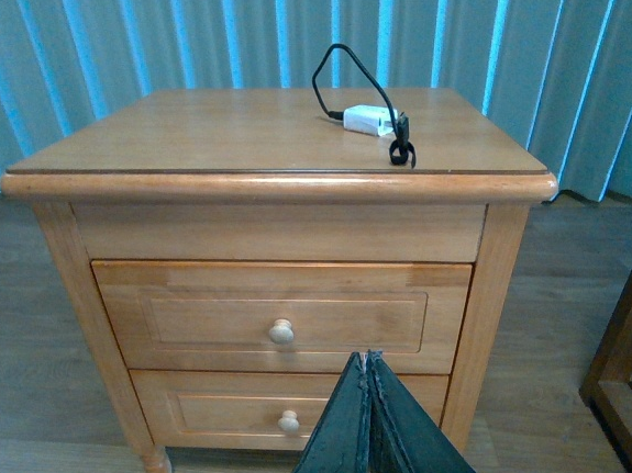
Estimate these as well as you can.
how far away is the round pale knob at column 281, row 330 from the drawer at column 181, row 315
About 10.9 centimeters.
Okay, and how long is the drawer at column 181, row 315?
About 36.7 centimeters.
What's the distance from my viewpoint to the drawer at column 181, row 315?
About 45.8 centimeters.
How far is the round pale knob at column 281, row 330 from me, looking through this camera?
About 43.9 centimeters.
